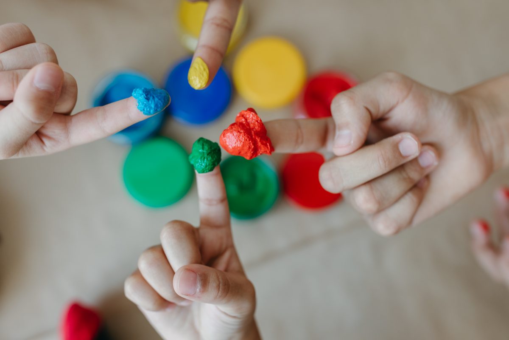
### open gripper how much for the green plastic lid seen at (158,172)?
4.9 cm

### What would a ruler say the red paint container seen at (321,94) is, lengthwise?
5.1 cm

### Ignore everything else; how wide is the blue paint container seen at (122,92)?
5.2 cm

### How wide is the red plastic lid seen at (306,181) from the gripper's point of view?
4.4 cm

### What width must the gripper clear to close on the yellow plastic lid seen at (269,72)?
5.2 cm

